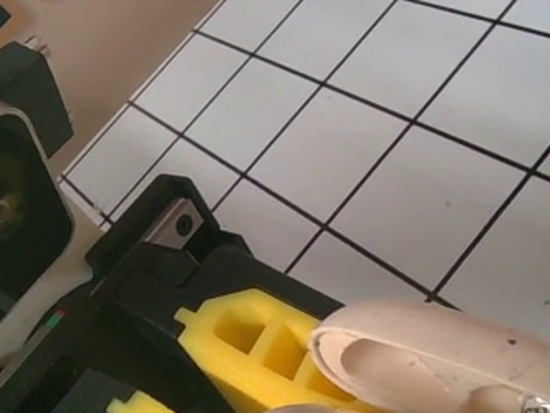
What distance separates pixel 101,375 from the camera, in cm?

14 centimeters

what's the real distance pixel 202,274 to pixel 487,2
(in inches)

17 inches

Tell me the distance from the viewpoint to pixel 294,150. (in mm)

517 millimeters

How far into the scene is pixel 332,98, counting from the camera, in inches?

21 inches

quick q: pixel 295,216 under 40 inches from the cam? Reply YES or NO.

YES

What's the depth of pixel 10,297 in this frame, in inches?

5 inches

